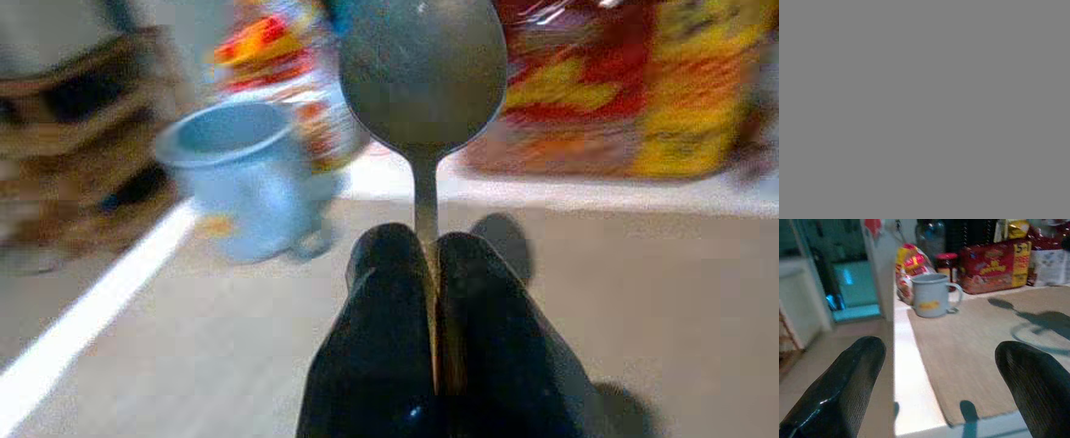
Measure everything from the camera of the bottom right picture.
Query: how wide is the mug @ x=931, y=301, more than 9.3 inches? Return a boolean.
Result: false
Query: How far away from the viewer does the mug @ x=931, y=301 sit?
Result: 14.9 inches
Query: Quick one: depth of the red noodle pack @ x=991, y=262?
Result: 18.6 inches
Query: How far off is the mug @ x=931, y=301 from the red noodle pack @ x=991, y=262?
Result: 8.5 inches
